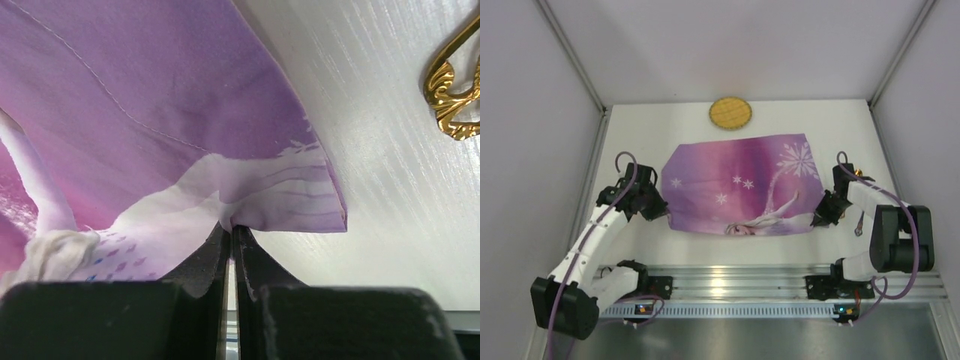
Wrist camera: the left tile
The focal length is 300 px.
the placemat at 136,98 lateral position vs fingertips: Left: 3.0cm
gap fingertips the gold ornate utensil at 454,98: 10.4cm
